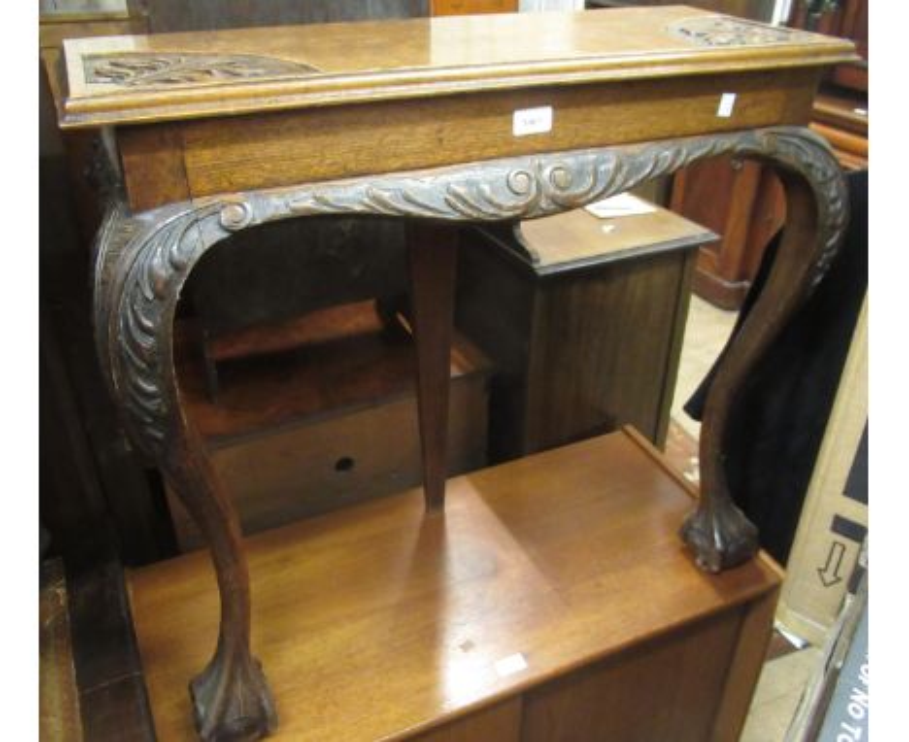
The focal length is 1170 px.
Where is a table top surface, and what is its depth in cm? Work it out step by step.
Pixel: (406, 59)
Opposite edges: (57, 82), (843, 41)
Span in the image = √((843 − 57)² + (82 − 41)²) = 787 px
Real span ≈ 80.9 cm
Distance from the camera = focal length × real span / span in the image = 1170 × 80.9 / 787 = 120.3 cm
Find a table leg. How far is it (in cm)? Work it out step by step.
Pixel: (432, 344)
Opposite edges: (432, 224), (434, 509)
Span in the image = √((434 − 432)² + (509 − 224)²) = 285 px
Real span ≈ 37.3 cm
Distance from the camera = focal length × real span / span in the image = 1170 × 37.3 / 285 = 153.1 cm
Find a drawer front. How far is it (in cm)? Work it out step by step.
Pixel: (338, 459)
Opposite edges: (171, 513), (486, 412)
Span in the image = √((486 − 171)² + (513 − 412)²) = 331 px
Real span ≈ 51.0 cm
Distance from the camera = focal length × real span / span in the image = 1170 × 51.0 / 331 = 180.3 cm
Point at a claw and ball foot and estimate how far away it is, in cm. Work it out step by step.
Pixel: (719, 537)
Opposite edges: (682, 525), (756, 548)
Span in the image = √((756 − 682)² + (548 − 525)²) = 77 px
Real span ≈ 10.3 cm
Distance from the camera = focal length × real span / span in the image = 1170 × 10.3 / 77 = 156.5 cm
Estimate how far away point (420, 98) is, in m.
1.154
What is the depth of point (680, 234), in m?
1.918
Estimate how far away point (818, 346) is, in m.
1.648
